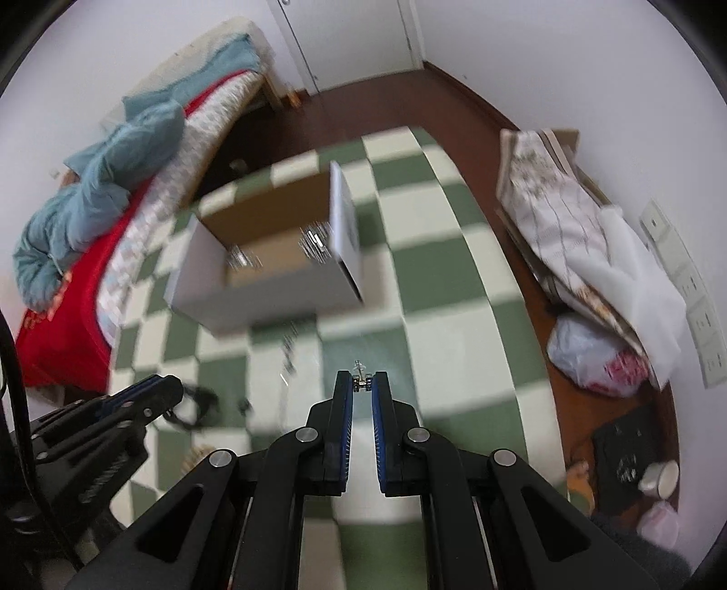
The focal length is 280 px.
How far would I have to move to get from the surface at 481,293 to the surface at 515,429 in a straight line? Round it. 12 centimetres
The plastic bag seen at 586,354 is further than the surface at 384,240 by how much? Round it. 17 centimetres
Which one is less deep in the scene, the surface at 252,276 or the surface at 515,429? the surface at 515,429
